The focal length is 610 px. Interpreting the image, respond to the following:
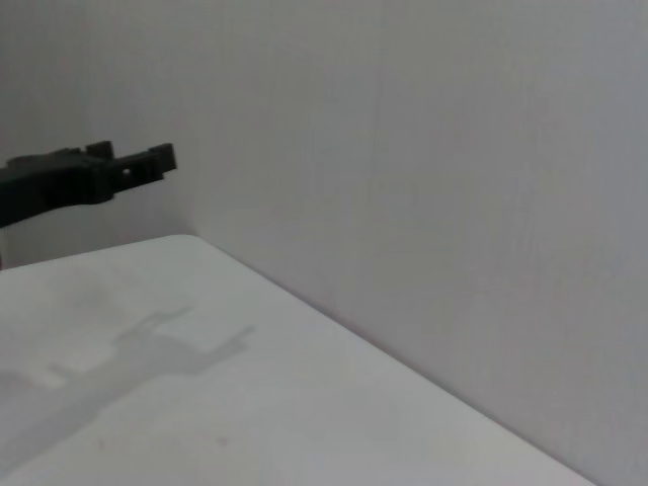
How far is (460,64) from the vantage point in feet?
1.352

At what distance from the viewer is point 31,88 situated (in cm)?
99.0

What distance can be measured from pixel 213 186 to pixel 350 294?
0.220 m

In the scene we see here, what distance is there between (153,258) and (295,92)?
249 mm

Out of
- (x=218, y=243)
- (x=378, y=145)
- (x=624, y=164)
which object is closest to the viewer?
(x=624, y=164)

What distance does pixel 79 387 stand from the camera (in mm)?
450

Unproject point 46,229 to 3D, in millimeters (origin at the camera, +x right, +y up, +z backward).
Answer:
(-504, 27, -1095)

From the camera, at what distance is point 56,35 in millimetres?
875

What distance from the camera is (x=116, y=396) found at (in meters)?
0.443

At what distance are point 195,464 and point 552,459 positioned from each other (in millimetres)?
239

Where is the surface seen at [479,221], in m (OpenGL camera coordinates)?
(0.103, 0.016, -0.428)

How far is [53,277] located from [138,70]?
0.272 meters

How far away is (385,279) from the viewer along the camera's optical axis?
51.0cm

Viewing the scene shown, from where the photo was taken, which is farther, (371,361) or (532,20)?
(371,361)

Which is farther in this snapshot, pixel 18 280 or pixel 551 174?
pixel 18 280

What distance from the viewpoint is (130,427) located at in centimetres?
41.4

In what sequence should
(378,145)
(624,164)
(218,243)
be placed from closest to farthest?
(624,164) < (378,145) < (218,243)

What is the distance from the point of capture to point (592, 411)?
1.284 ft

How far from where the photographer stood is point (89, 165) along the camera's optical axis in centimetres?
34.4

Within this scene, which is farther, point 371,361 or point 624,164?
point 371,361

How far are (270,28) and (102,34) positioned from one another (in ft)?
1.089

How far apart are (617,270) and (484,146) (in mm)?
116

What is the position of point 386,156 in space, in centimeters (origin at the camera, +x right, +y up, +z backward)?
(4.3, 6.9, -47.9)
